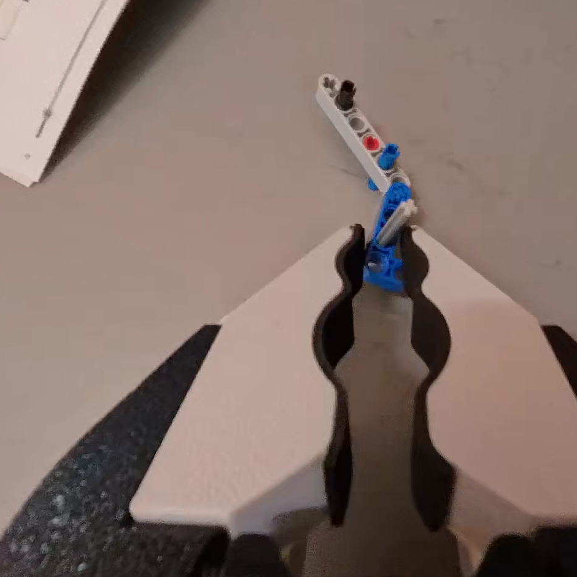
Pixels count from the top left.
In this photo, of the surface at <94, 417> and the surface at <436, 350>, the one closer to the camera is the surface at <436, 350>.
From the look of it, the surface at <107, 172> is 19 centimeters from the camera.
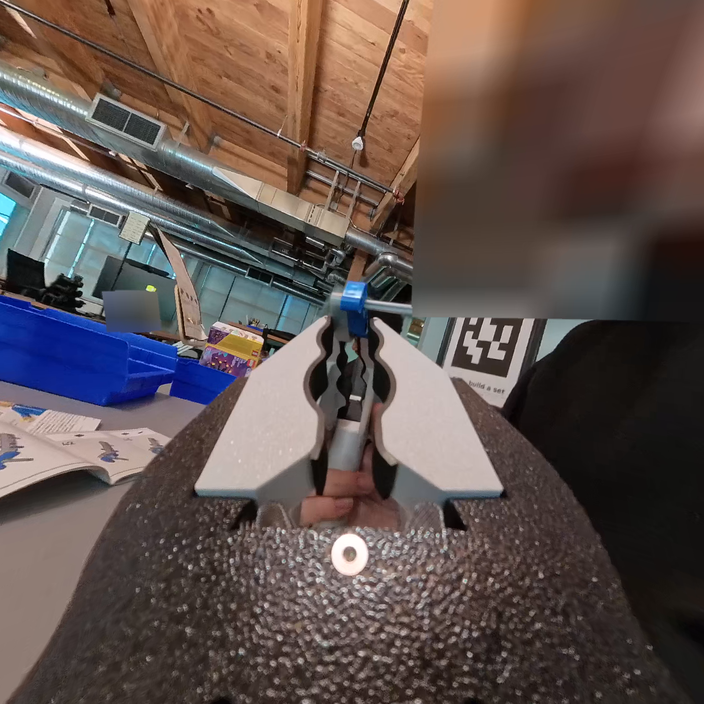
In this photo, of the surface at <344, 41> and the surface at <90, 176>, the one closer to the camera is the surface at <344, 41>.
From the look of it, the surface at <321, 34> is 239 centimeters from the camera.
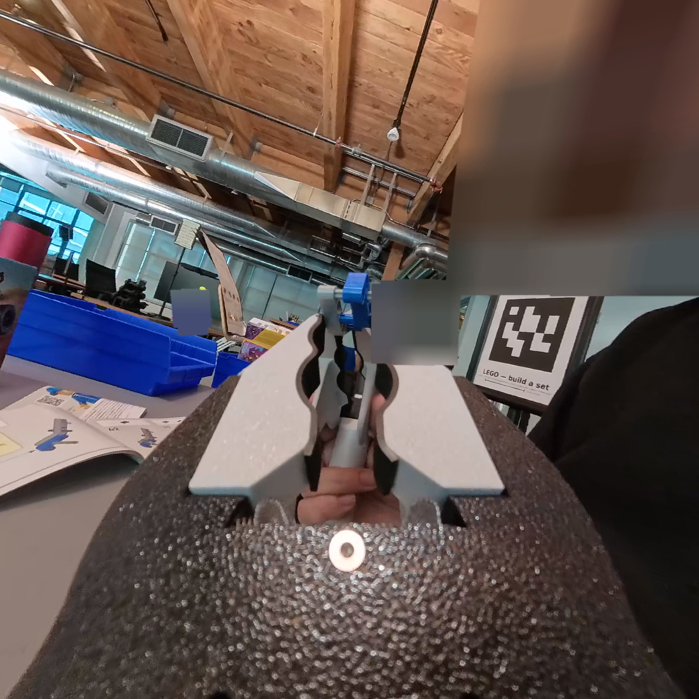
In this photo, of the surface at <8, 471> and the surface at <148, 370>, the one closer to the camera is the surface at <8, 471>.
From the look of it, the surface at <380, 177> is 402 centimeters from the camera.
